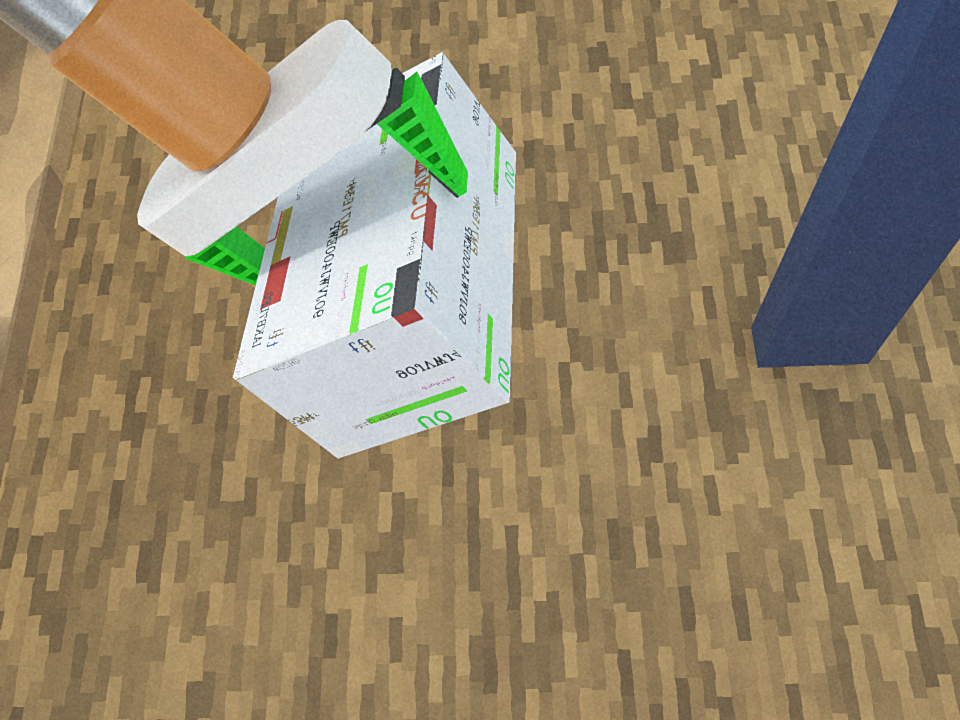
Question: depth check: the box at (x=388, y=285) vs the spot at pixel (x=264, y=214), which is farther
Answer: the spot at pixel (x=264, y=214)

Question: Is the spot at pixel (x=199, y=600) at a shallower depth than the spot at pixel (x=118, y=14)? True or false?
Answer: false

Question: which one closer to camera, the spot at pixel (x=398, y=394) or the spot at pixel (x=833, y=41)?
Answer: the spot at pixel (x=398, y=394)

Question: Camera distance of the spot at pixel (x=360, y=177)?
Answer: 42.5 cm

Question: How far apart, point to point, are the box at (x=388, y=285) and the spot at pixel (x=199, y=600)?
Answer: 130.3 cm

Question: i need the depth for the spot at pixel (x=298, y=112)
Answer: 35.3 cm

